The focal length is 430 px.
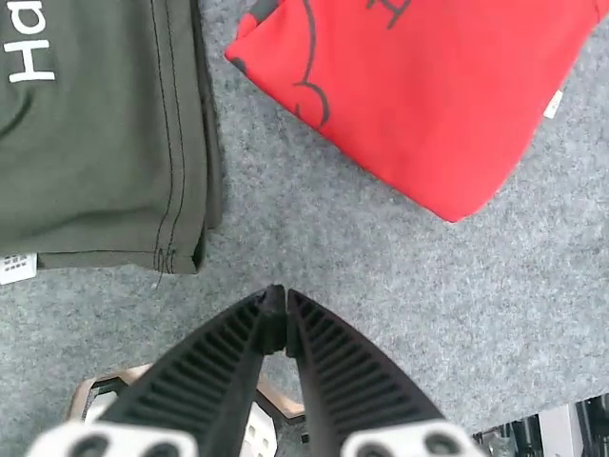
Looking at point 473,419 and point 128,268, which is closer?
point 128,268

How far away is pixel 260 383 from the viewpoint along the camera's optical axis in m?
0.25

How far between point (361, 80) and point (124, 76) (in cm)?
11.6

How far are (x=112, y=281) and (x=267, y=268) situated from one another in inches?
3.19

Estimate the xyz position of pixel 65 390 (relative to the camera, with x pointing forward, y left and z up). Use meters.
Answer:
(0.230, 0.126, -0.088)

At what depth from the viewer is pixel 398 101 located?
0.20 meters

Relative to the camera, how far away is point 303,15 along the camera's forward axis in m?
0.19

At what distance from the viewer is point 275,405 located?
25.2 cm

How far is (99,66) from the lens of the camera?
0.21 meters

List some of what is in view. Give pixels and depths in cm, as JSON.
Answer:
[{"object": "red shirt", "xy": [428, 86], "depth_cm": 20.4}, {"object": "olive shirt", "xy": [96, 143], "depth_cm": 21.7}]

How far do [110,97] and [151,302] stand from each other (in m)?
0.11

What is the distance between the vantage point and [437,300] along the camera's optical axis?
0.25 metres

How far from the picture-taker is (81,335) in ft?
0.74

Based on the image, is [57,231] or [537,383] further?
[537,383]

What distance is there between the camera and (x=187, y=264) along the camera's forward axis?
230 mm

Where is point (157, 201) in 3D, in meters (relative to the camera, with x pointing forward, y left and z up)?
(0.224, 0.075, 0.012)

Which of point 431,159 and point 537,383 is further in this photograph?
point 537,383

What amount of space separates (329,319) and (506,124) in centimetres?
15.1
